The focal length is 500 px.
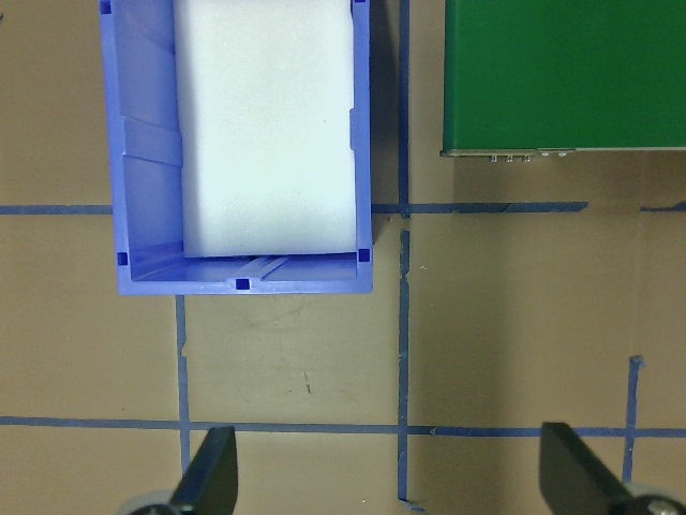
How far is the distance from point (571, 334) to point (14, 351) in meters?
0.61

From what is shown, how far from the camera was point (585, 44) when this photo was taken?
1.364 ft

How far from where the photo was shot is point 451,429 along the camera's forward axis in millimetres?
535

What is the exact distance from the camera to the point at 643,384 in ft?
1.69

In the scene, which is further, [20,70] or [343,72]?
[20,70]

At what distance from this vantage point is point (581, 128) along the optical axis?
0.42 metres

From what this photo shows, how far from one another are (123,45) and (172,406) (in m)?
0.37

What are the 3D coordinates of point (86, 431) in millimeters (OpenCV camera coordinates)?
(-297, 198, 563)

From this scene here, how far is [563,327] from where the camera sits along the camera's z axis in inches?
20.26

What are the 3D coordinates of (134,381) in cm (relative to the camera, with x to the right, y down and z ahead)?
(-23.7, 13.7, 55.2)

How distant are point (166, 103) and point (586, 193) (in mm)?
417

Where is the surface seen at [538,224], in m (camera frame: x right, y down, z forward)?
(0.194, -0.034, 0.504)

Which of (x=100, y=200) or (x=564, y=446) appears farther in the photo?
(x=100, y=200)

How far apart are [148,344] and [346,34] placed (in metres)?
0.38

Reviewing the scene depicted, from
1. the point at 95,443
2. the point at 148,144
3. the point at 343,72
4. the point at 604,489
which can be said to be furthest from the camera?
the point at 95,443

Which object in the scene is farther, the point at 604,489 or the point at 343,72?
the point at 343,72

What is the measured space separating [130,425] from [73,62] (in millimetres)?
396

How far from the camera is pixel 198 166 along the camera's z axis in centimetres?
48.7

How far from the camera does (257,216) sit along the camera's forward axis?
0.49m

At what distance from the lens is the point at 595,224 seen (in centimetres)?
50.0

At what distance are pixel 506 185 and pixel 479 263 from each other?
0.274 feet

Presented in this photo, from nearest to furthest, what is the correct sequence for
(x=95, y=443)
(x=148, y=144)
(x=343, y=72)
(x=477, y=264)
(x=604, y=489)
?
(x=604, y=489) < (x=148, y=144) < (x=343, y=72) < (x=477, y=264) < (x=95, y=443)

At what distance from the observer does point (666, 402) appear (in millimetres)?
517
